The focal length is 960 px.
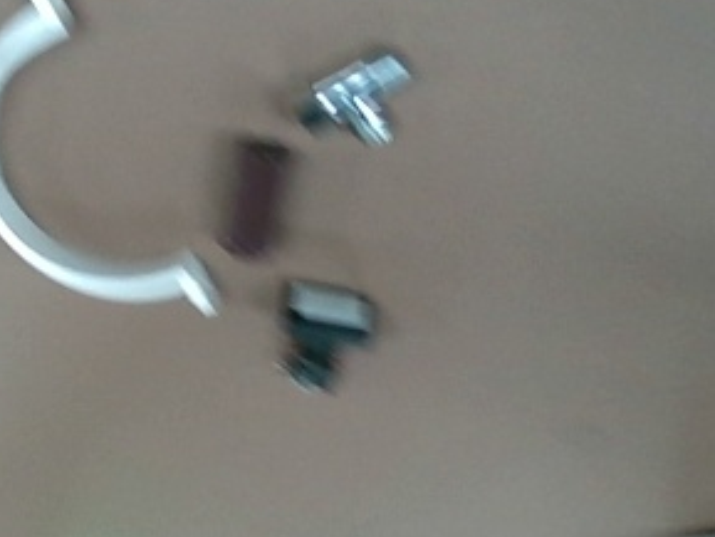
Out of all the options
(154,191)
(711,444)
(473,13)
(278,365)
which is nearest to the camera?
(473,13)

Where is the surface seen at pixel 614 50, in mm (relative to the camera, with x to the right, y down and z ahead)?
(130, -111, 502)

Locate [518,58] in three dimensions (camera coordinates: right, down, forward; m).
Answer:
(0.081, -0.108, 0.501)

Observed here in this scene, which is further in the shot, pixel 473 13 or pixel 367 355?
pixel 367 355

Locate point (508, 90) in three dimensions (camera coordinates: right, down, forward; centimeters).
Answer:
(7.8, -9.3, 50.9)

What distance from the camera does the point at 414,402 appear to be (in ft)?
1.957

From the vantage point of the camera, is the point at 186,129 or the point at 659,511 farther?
the point at 659,511

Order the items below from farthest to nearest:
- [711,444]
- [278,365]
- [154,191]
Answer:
[711,444] → [278,365] → [154,191]

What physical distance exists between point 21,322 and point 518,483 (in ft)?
1.077

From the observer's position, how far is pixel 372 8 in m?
0.486

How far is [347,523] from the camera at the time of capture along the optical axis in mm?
638

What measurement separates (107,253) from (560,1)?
0.280 m

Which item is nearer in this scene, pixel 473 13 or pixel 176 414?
pixel 473 13

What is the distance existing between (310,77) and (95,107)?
0.382 ft

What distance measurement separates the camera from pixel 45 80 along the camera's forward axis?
494 millimetres

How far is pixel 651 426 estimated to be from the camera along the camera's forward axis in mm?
611

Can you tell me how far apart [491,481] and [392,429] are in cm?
7.6

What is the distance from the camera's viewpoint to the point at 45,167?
516 millimetres

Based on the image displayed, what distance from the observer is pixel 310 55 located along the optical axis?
1.625 ft

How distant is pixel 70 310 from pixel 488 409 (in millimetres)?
261

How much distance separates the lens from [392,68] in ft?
1.592

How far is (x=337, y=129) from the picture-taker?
51.4 cm

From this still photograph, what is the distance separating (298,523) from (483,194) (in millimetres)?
257
